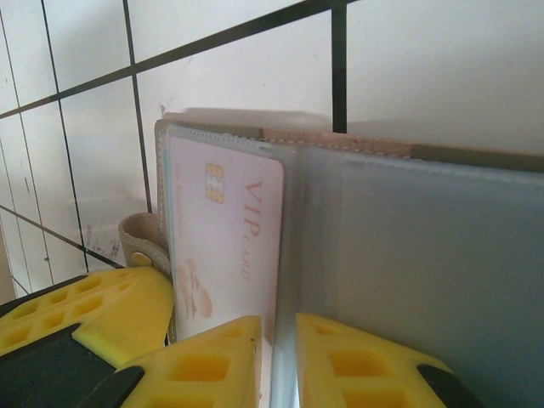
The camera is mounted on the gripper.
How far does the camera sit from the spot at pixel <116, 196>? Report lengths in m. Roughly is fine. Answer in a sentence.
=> In this image, the depth of the spot at pixel <116, 196> is roughly 0.18m.
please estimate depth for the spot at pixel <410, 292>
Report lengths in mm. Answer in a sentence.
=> Relative to the camera, the spot at pixel <410, 292> sits at a depth of 67mm.
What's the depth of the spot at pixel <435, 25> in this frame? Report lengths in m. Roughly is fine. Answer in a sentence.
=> The spot at pixel <435, 25> is at a depth of 0.06m.
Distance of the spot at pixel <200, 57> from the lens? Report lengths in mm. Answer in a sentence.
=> The distance between the lens and the spot at pixel <200, 57> is 111mm.
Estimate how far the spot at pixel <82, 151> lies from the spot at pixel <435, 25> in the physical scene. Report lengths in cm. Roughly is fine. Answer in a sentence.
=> distance from the spot at pixel <435, 25> to the spot at pixel <82, 151> is roughly 19cm
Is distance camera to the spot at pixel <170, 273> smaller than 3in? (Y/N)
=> N
